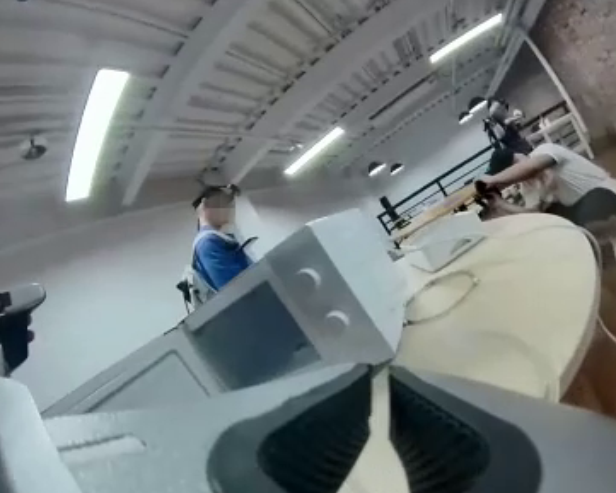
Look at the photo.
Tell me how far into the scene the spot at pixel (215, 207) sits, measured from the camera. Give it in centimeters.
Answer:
135.2cm, roughly.
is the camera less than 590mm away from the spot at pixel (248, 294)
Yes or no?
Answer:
yes
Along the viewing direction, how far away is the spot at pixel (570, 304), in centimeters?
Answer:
18.3cm or so.
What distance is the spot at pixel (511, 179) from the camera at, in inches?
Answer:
Approximately 35.0in.
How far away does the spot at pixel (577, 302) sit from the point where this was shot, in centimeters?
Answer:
Somewhere near 17.6cm.
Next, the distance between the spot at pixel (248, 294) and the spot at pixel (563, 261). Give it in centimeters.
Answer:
Somewhere around 50.4cm.
